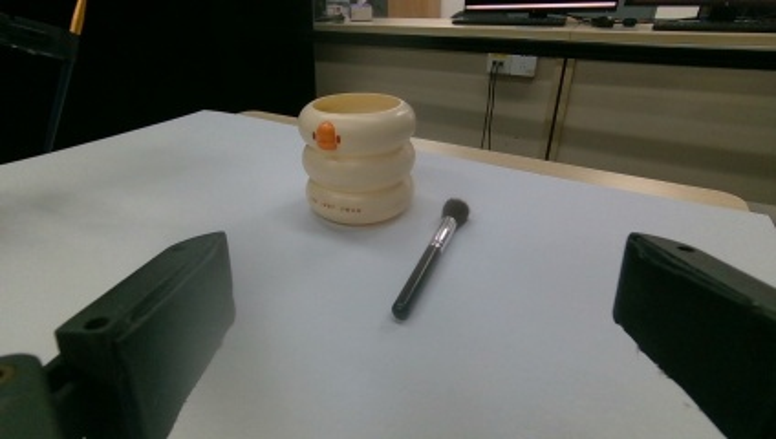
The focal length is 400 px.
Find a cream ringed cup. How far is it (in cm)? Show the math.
Pixel: (355, 160)
Edges: (302, 160), (414, 160)
Span in the image = 414 - 302 = 112 px
True span ≈ 9.7 cm
Distance = focal length × true span / span in the image = 400 × 9.7 / 112 = 34.6 cm
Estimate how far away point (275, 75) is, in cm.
130.0
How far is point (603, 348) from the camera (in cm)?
23.3
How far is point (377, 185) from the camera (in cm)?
33.7
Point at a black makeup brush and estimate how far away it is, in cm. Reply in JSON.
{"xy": [431, 256], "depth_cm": 29.9}
